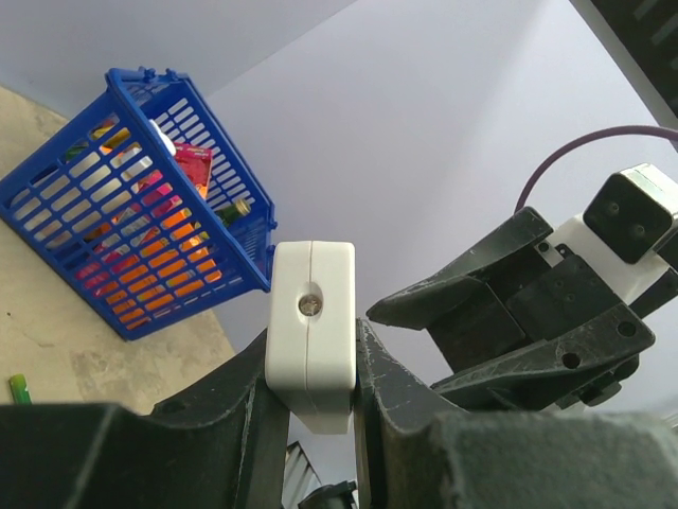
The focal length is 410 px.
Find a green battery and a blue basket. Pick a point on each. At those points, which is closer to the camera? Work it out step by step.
Green battery: pixel (17, 381), depth ≈ 36.0 cm
Blue basket: pixel (138, 244), depth ≈ 47.3 cm
Comparison: 36.0 < 47.3
Answer: green battery
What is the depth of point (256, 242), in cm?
65.8
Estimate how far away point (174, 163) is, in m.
0.418
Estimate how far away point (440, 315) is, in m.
0.259
